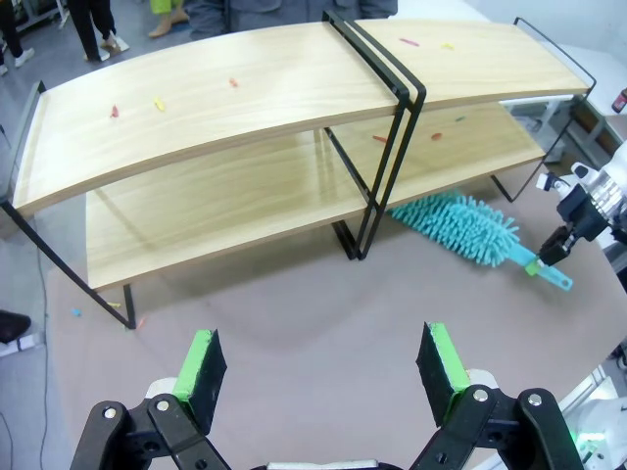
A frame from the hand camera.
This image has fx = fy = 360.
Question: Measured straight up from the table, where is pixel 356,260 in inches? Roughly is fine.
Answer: About 0in.

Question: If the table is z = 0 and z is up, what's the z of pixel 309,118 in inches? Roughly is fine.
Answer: About 13in.

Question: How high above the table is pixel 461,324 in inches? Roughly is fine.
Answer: About 0in.

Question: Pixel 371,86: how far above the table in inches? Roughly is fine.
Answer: About 13in.

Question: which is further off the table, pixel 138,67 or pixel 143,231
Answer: Pixel 138,67.

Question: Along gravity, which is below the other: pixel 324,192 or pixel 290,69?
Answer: Pixel 324,192.

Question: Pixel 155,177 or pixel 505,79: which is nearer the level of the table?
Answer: Pixel 155,177.

